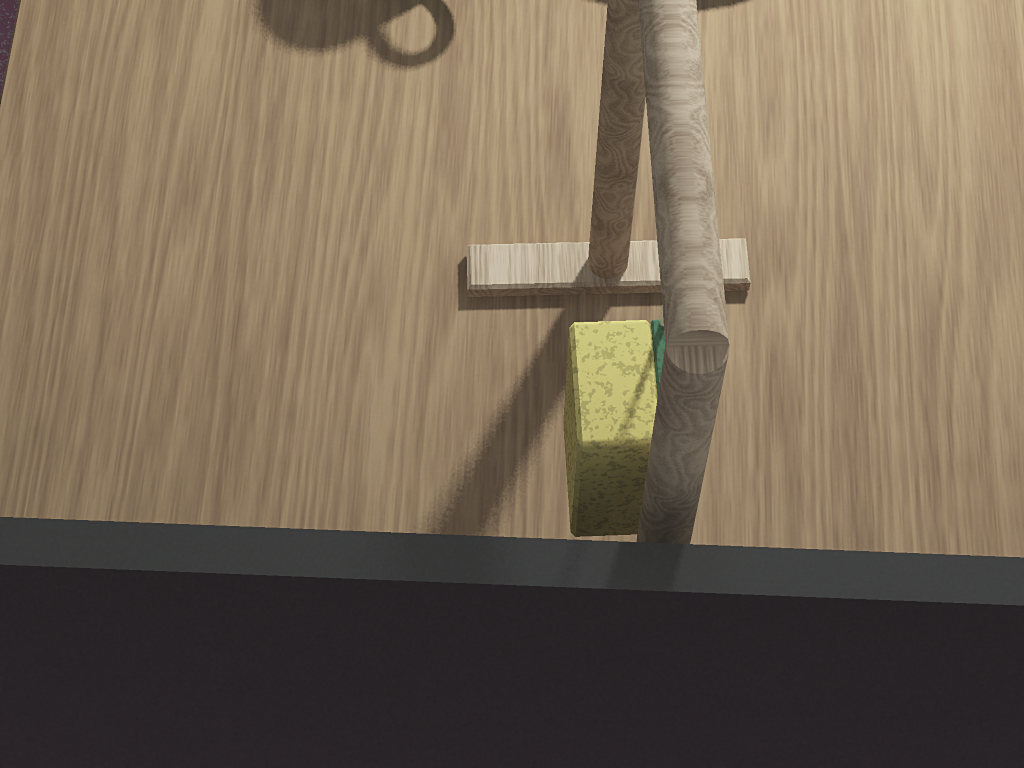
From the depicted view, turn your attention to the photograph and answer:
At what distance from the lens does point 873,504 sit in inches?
43.81

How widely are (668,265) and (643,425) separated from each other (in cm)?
11.0

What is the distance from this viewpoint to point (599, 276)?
1166 millimetres

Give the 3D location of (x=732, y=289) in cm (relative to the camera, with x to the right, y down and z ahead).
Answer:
(12.5, -5.4, 117.4)

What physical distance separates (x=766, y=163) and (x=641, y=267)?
112mm

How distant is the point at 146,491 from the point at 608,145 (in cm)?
31.0

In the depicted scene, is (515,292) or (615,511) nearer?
(615,511)

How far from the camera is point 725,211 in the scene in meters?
1.203

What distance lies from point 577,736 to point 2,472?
374mm

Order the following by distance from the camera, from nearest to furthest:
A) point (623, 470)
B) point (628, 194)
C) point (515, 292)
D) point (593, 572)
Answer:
1. point (593, 572)
2. point (623, 470)
3. point (628, 194)
4. point (515, 292)

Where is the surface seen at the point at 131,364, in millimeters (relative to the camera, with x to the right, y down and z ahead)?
(-212, -11, 1151)

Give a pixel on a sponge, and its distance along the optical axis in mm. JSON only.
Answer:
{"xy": [610, 422], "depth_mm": 836}

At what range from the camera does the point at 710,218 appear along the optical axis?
2.467 ft

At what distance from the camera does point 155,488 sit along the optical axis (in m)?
1.114

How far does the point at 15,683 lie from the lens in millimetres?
902

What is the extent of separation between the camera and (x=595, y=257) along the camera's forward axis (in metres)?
1.153

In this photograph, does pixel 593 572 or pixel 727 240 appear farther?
pixel 727 240

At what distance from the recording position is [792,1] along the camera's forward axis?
1.279 m
